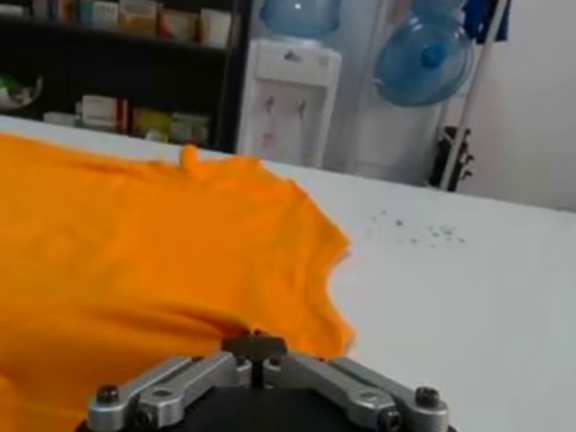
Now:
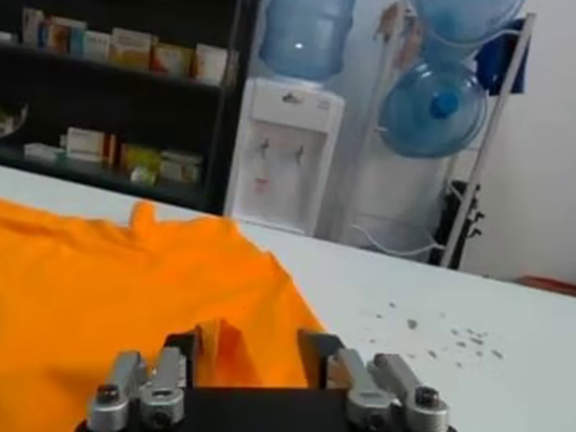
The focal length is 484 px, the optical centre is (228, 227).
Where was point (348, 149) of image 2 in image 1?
[347, 102]
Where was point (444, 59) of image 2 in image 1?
[433, 12]
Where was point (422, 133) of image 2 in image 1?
[414, 82]
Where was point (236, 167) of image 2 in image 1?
[244, 123]
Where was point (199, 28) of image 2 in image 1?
out of view
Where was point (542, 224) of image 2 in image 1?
[530, 164]
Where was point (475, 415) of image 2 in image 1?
[441, 270]
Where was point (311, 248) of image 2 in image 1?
[321, 176]
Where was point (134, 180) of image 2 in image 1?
hidden
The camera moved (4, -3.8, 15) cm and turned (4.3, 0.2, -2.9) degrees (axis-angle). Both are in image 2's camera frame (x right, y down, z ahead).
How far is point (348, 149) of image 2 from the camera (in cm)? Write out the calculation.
Match in image 1: (347, 102)
Lens distortion: small
Without the rotation = (347, 102) rotated by (-4.3, -0.2, 2.9) degrees = (349, 146)
Shift in y = 146 - 149 = -3 px, too small to triangulate
Estimated depth ~ 180.6 cm
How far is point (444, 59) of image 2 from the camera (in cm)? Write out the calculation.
Match in image 1: (433, 12)
Lens distortion: small
Without the rotation = (433, 12) rotated by (-4.3, -0.2, 2.9) degrees = (435, 65)
Shift in x = 435 - 444 = -9 px, too small to triangulate
Estimated depth ~ 141.8 cm
